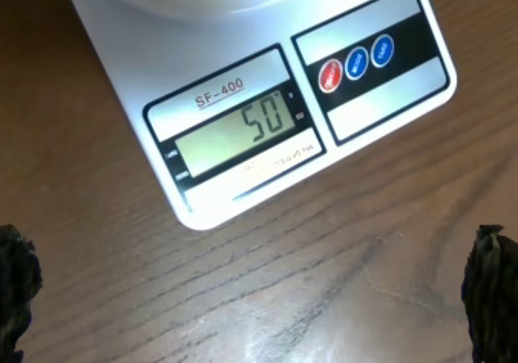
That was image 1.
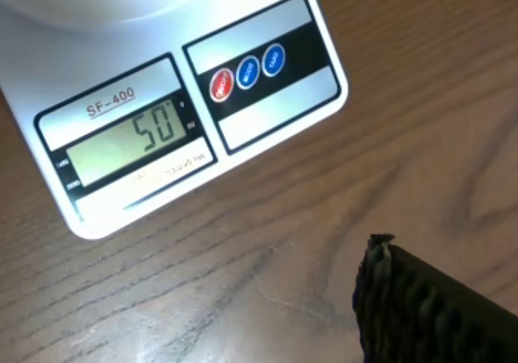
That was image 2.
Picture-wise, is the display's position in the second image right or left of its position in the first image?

Left.

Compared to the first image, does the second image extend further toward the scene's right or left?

Right.

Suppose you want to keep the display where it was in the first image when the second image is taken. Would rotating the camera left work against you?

No.

